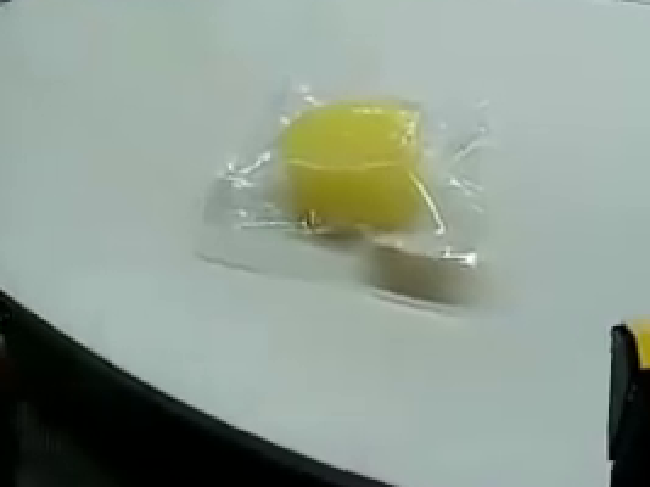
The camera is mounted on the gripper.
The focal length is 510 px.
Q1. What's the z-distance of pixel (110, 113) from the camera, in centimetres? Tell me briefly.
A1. I'd estimate 39.4 cm.

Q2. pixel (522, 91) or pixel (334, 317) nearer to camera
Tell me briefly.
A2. Pretty sure it's pixel (334, 317).

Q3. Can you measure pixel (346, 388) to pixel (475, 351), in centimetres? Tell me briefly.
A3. Close to 5.6 cm.

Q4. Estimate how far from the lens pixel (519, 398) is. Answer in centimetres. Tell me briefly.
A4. Somewhere near 19.1 cm.

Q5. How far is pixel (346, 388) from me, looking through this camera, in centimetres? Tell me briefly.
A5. It's roughly 20.7 cm from the lens.

